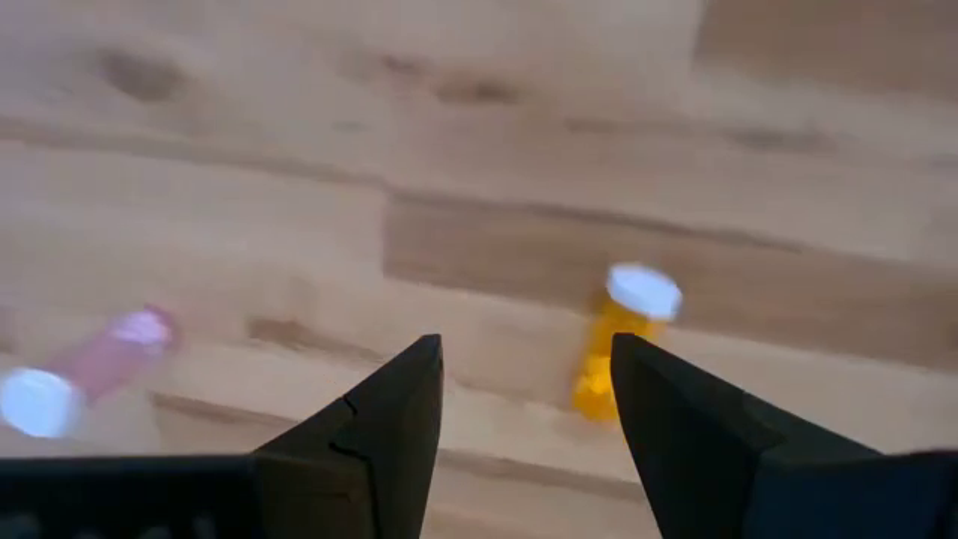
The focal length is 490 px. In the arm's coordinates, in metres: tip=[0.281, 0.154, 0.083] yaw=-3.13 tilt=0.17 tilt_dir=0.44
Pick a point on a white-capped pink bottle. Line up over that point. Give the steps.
White-capped pink bottle: pixel (48, 394)
Where the gripper would land: (552, 219)
Gap right in the picture ~ -0.177 m
Gap up in the picture ~ -0.052 m
Picture right, in the arm's axes = (cos(yaw), sin(yaw)) = (cos(-3.13), sin(-3.13)) = (-1.000, -0.012)
Picture up, in the arm's axes = (-sin(yaw), cos(yaw)) = (0.012, -1.000)
Move = gap right * picture right + gap up * picture up = -0.177 * (-1.000, -0.012) + (-0.052) * (0.012, -1.000) = (0.176, 0.054) m
Target = tip + move = (0.281, 0.154) + (0.176, 0.054) = (0.457, 0.208) m
Length of the move = sqrt(0.176**2 + 0.054**2) = 0.184 m
Lined up to begin with (within 0.02 m)? 0.184 >= 0.02, so no
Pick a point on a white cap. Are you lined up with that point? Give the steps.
White cap: pixel (644, 291)
Where the gripper would land: (552, 219)
Gap right in the picture ~ 0.036 m
Gap up in the picture ~ -0.021 m
Picture right, in the arm's axes = (cos(yaw), sin(yaw)) = (cos(-3.13), sin(-3.13)) = (-1.000, -0.012)
Picture up, in the arm's axes = (-sin(yaw), cos(yaw)) = (0.012, -1.000)
Move = gap right * picture right + gap up * picture up = 0.036 * (-1.000, -0.012) + (-0.021) * (0.012, -1.000) = (-0.036, 0.021) m
Target = tip + move = (0.281, 0.154) + (-0.036, 0.021) = (0.245, 0.175) m
Length of the move = sqrt((-0.036)**2 + 0.021**2) = 0.042 m
Lined up (within 0.02 m)? 0.042 >= 0.02, so no
